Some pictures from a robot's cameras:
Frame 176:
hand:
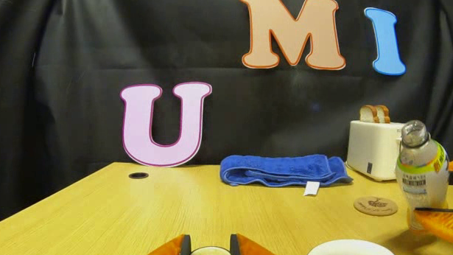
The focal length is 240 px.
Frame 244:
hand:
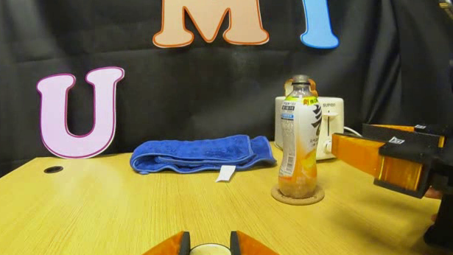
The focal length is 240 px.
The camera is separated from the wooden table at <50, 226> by 8.9 inches.
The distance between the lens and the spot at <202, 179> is 17.6 inches.
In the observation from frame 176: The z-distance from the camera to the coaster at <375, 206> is 13.7 inches.
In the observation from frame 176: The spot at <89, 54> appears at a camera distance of 27.3 inches.
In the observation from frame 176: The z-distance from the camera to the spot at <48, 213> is 11.0 inches.
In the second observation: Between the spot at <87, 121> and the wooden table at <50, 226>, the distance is 18.9 inches.
